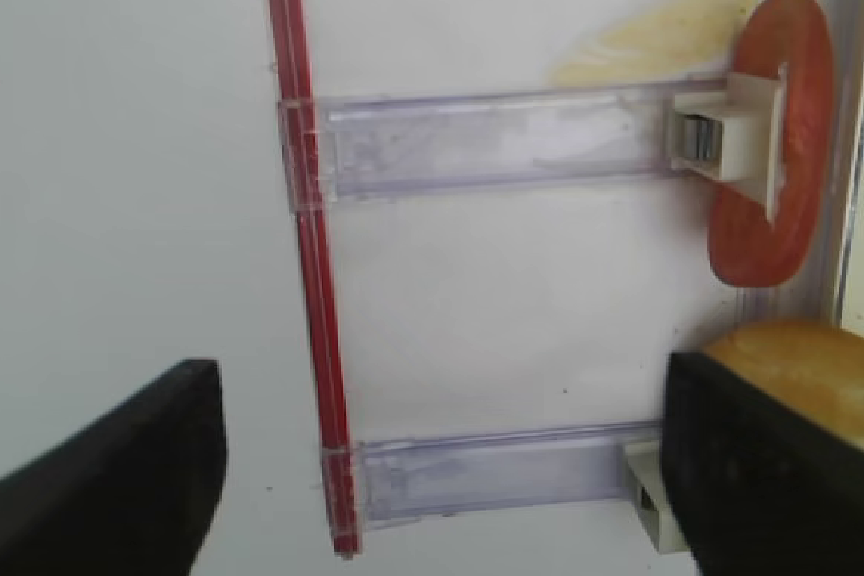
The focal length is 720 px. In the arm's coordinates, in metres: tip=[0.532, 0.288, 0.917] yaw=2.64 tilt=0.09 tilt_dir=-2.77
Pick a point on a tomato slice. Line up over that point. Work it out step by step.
Tomato slice: at (755, 253)
Where the gripper would land: (416, 195)
Offset right in the image ≈ 0.103 m
Offset up in the image ≈ -0.009 m
Image right, in the arm's axes = (cos(yaw), sin(yaw)) = (cos(2.64), sin(2.64)) = (-0.877, 0.481)
Image up, in the arm's axes = (-sin(yaw), cos(yaw)) = (-0.481, -0.877)
Move = offset right × image right + offset up × image up = 0.103 × (-0.877, 0.481) + (-0.009) × (-0.481, -0.877) = (-0.086, 0.057) m
Target = tip + move = (0.532, 0.288) + (-0.086, 0.057) = (0.446, 0.345) m
Length of the move = √((-0.086)² + 0.057²) = 0.103 m
Lined up to begin with (within 0.02 m)? 0.103 ≥ 0.02, so no
